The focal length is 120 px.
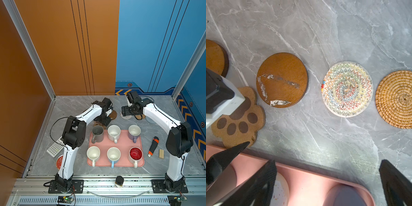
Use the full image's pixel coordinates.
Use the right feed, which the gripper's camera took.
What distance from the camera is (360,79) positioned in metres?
0.22

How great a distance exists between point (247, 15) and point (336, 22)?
211 millimetres

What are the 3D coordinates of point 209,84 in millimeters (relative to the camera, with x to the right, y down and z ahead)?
(-93, -17, 130)

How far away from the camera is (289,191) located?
0.23 m

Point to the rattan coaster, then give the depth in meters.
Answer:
(404, 99), 0.194 meters

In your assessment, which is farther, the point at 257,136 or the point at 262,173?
the point at 257,136

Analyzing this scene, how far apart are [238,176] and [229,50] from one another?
26.1 cm

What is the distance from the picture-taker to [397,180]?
6.3 centimetres

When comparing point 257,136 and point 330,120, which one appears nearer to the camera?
point 330,120

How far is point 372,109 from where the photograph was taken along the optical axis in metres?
0.21

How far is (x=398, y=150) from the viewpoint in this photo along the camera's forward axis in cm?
19.6

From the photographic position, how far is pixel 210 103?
0.13 meters

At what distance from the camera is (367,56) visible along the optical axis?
221 mm

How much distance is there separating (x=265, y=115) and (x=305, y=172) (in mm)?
136

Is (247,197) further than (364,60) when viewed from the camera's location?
No

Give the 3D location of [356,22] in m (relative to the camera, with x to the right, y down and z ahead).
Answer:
(0.102, -0.163, 0.230)

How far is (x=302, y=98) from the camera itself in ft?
0.82

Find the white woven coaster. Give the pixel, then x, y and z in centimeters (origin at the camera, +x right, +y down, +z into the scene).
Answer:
(347,89), at (7.7, -2.6, 22.1)

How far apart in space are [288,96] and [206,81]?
129mm
